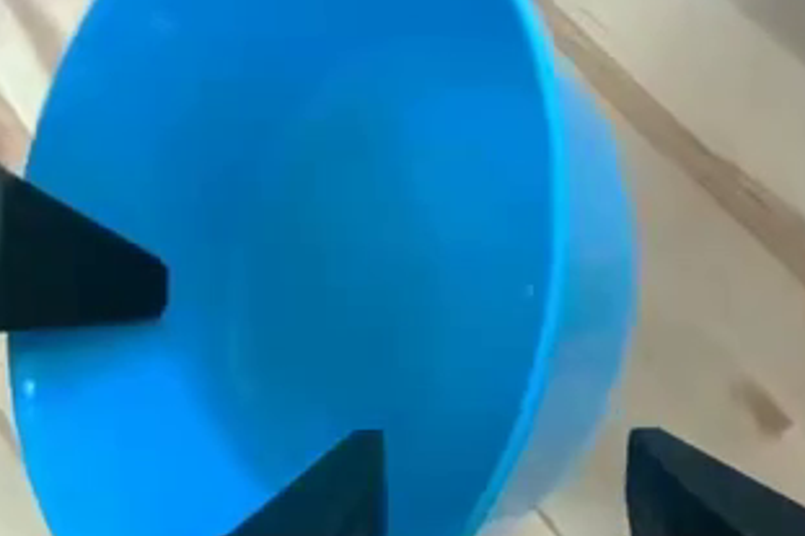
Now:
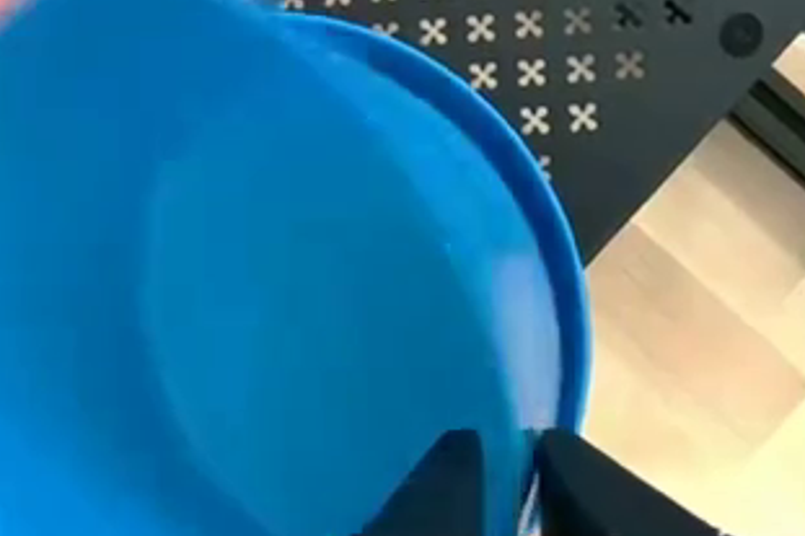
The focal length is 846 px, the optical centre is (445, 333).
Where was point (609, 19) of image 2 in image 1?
out of view
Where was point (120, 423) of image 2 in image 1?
out of view
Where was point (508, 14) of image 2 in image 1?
out of view
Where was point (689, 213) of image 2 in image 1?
out of view
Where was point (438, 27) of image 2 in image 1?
out of view
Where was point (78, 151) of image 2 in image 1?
out of view
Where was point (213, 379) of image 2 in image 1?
out of view
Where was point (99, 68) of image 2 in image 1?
out of view
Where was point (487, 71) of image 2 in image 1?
out of view
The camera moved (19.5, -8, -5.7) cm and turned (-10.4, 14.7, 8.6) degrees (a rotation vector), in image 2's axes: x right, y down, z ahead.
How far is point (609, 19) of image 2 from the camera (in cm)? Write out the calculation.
In image 1: out of view, so can't triangulate
Depth by eye: about 19.6 cm
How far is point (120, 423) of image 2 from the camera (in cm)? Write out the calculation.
In image 1: out of view, so can't triangulate
Depth by eye: about 16.7 cm
